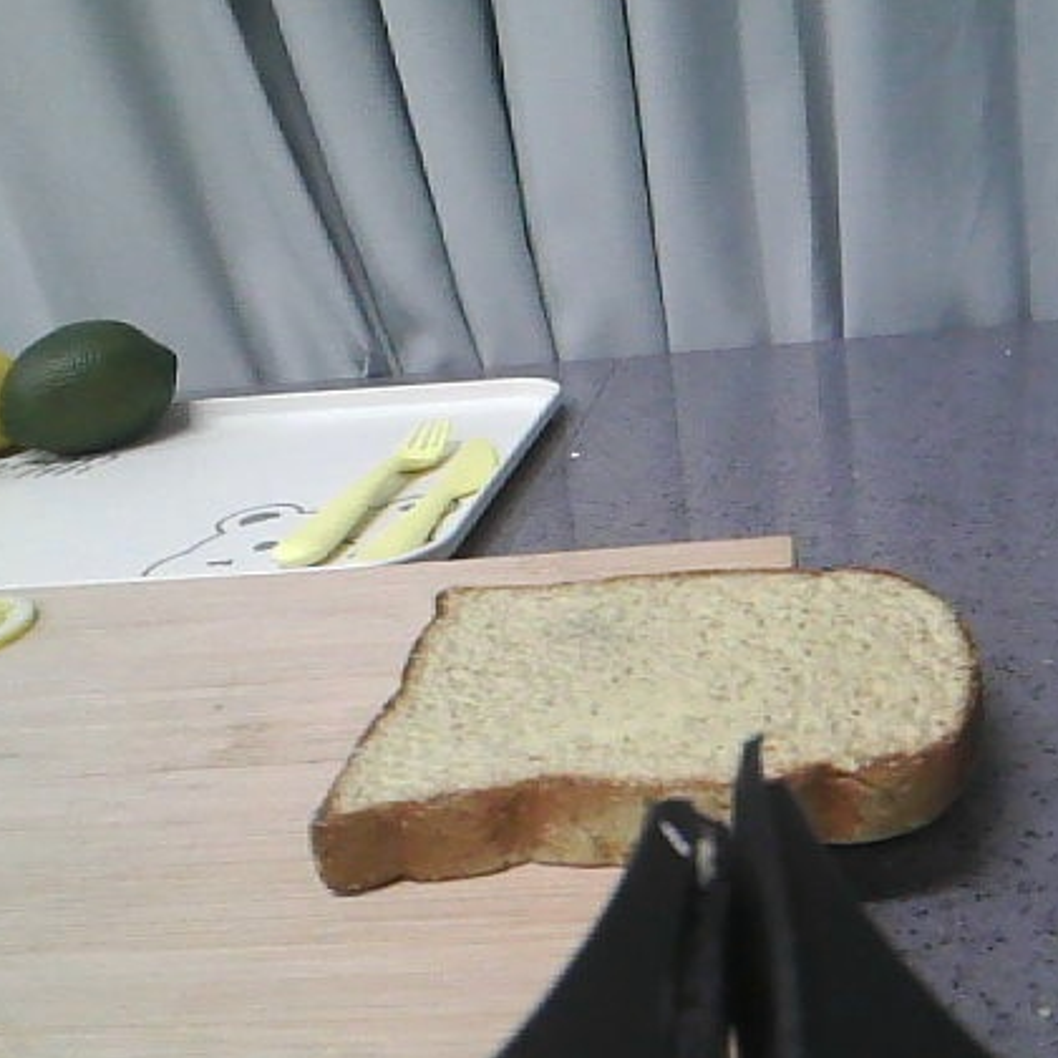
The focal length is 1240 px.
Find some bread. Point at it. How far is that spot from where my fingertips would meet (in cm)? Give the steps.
Where the fingertips would meet: at (734, 890), depth ≈ 11.7 cm
Bread: at (658, 706), depth ≈ 28.0 cm
Ahead = object depth - fingertip depth = 28.0 - 11.7 = 16.3 cm
Right of the fingertips ≈ -1.3 cm
Down from the fingertips ≈ 0.3 cm
Straight-line distance = sqrt(ahead^2 + right^2 + down^2) = sqrt(16.3^2 + (-1.3)^2 + 0.3^2) = 16.4 cm
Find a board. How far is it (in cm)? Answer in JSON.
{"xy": [134, 882], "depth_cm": 26.9}
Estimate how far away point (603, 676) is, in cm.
29.8
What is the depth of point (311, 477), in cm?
58.5
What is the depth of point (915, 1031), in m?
0.074
